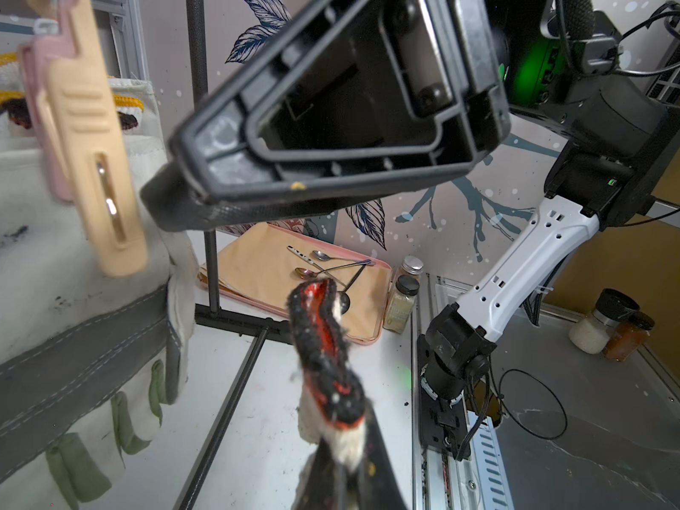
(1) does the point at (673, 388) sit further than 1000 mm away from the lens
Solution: no
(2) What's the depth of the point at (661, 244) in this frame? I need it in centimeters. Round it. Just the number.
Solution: 63
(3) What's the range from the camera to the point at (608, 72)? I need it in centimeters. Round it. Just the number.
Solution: 17
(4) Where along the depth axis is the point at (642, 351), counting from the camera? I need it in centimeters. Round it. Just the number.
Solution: 67
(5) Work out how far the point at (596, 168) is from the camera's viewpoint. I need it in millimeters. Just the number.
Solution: 325
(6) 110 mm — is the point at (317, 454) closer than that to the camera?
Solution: yes
